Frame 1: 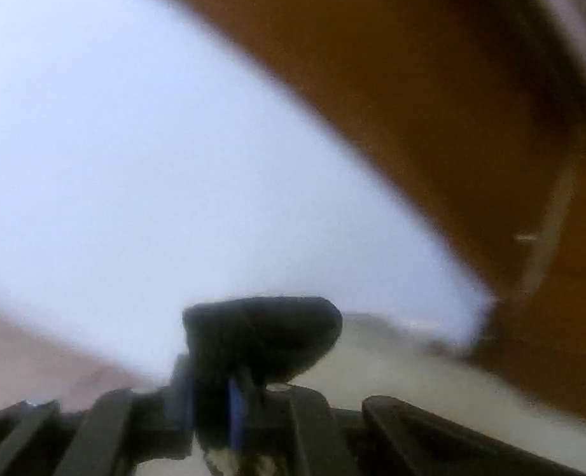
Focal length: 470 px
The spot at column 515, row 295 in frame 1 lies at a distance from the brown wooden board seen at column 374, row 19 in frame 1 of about 55cm.
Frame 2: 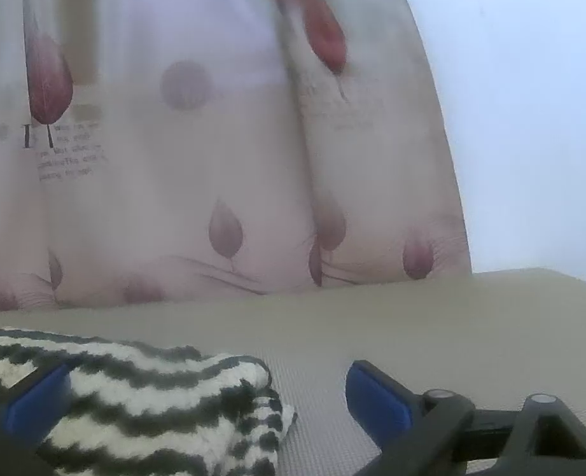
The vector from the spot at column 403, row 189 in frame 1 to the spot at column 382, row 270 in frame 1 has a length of 13cm.
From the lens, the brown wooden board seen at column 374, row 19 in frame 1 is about 69cm away.
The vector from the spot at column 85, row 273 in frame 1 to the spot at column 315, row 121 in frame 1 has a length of 38cm.
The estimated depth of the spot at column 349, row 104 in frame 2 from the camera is 68cm.
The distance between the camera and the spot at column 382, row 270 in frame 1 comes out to 72cm.
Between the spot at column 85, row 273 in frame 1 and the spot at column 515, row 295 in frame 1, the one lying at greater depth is the spot at column 515, row 295 in frame 1.
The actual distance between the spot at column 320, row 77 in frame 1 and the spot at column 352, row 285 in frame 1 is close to 30cm.
